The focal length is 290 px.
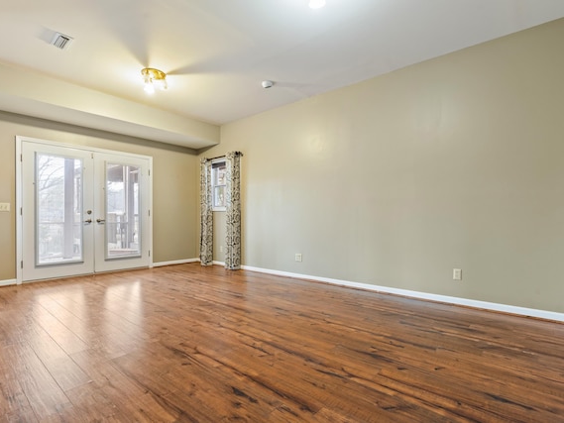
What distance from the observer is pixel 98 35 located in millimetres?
2979

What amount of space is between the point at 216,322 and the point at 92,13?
123 inches

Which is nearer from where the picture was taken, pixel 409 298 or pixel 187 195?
pixel 409 298

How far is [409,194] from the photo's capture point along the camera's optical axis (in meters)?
3.68

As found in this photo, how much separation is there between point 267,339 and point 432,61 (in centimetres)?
363

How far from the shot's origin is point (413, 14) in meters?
2.73

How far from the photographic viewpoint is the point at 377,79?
13.0 feet

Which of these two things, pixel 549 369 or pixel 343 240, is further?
pixel 343 240

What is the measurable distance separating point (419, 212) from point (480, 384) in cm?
219

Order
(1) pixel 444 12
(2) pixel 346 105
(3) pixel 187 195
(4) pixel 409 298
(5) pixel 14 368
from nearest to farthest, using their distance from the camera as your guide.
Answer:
(5) pixel 14 368, (1) pixel 444 12, (4) pixel 409 298, (2) pixel 346 105, (3) pixel 187 195

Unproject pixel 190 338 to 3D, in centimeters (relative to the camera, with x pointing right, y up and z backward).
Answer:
(-76, -105, -238)

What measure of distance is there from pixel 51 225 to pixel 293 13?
15.6ft

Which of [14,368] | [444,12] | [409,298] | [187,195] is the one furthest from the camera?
[187,195]

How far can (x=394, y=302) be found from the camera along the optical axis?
3.41 metres

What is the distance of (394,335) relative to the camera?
96.7 inches

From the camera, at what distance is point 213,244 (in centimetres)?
633

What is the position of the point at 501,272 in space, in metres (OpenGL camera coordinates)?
(2.30, -0.65, -3.06)

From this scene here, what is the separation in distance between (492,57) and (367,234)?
2.42 m

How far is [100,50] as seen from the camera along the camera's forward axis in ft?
10.6

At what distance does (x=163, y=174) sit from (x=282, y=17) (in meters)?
4.33

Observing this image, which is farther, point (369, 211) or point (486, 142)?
point (369, 211)

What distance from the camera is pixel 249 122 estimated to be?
5591 millimetres

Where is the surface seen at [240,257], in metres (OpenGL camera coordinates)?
(-0.82, -0.90, -5.68)
